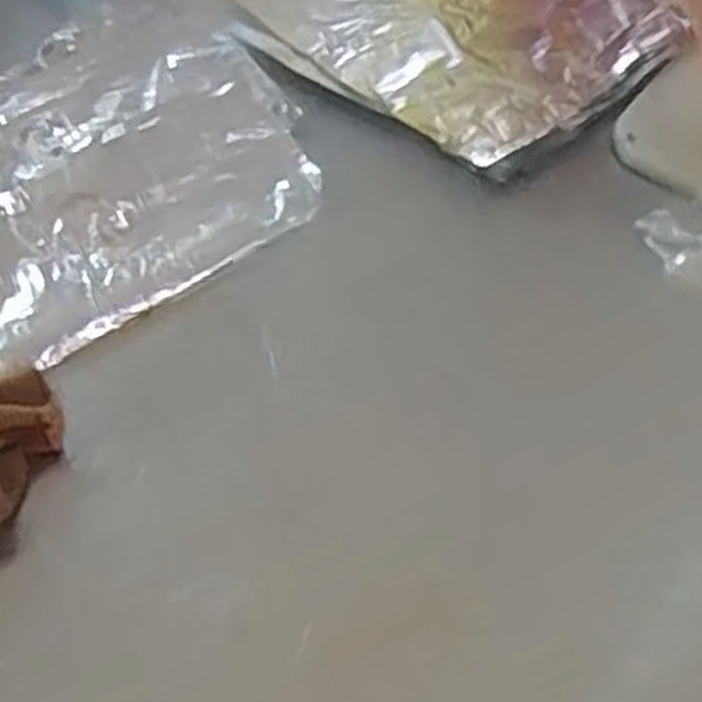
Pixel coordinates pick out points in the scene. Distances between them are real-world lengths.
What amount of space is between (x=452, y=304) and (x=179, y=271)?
0.689 feet

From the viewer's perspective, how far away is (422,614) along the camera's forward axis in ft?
2.500

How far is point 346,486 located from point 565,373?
0.181 metres

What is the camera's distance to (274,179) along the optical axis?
83.9 cm

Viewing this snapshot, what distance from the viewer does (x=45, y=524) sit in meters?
0.697

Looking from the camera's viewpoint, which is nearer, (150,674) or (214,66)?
(150,674)

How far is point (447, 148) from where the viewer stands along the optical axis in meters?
0.850

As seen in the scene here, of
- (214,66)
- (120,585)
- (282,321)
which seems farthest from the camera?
(214,66)

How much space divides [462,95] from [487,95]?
2.2 centimetres

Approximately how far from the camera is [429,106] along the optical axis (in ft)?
2.918

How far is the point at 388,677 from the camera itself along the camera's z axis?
0.756 m

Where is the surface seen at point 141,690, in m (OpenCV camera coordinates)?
(-0.137, 0.219, 0.702)

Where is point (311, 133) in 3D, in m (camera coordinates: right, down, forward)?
(-0.033, -0.184, 0.864)

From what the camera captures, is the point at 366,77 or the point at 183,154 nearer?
the point at 183,154

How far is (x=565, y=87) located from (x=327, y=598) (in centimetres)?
47.8

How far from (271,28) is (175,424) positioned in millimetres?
398

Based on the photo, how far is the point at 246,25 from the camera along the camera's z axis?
2.993 feet

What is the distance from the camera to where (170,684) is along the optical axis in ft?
2.317

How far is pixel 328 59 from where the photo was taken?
0.910 metres

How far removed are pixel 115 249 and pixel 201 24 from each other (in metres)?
0.247

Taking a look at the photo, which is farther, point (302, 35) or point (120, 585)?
point (302, 35)

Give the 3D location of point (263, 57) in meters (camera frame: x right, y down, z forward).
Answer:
(-0.077, -0.256, 0.888)

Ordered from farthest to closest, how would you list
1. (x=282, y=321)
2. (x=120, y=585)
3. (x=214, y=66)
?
(x=214, y=66) → (x=282, y=321) → (x=120, y=585)
